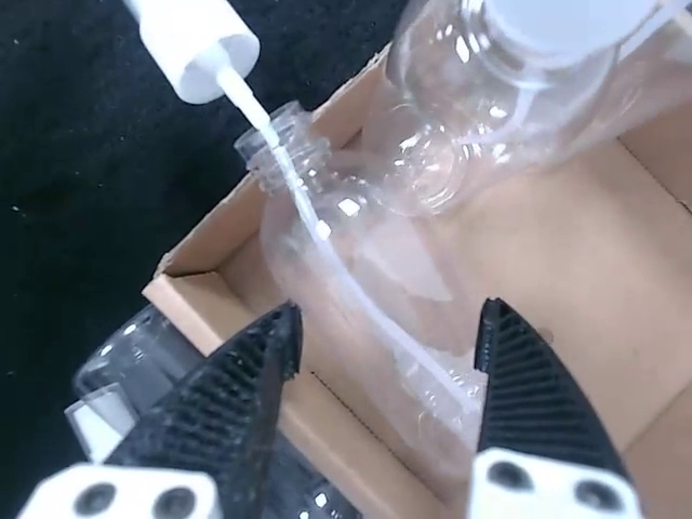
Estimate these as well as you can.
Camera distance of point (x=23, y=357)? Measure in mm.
approximately 170 millimetres
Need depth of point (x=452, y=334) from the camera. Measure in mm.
approximately 169 millimetres
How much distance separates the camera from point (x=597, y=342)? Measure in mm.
approximately 177 millimetres
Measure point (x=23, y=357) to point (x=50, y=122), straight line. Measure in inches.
approximately 3.2 inches
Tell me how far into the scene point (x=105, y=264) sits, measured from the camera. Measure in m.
approximately 0.173 metres
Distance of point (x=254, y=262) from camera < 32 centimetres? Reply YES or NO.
YES
